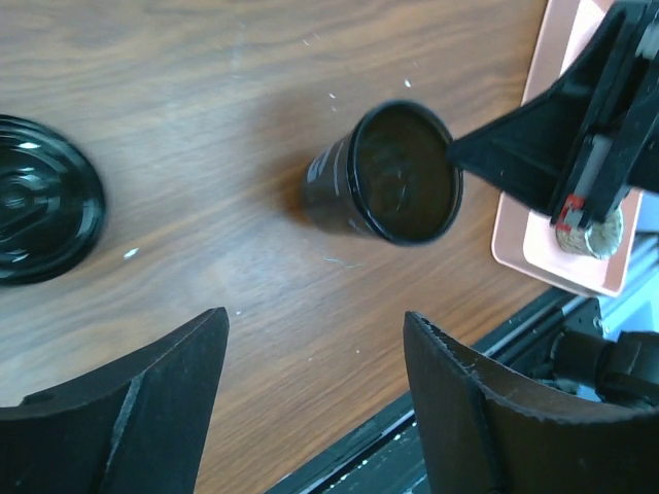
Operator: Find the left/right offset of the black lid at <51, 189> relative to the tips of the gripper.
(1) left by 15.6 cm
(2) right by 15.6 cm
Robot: 1
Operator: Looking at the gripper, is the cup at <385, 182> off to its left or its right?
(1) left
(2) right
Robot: 2
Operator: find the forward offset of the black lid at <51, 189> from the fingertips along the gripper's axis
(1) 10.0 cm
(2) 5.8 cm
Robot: 1
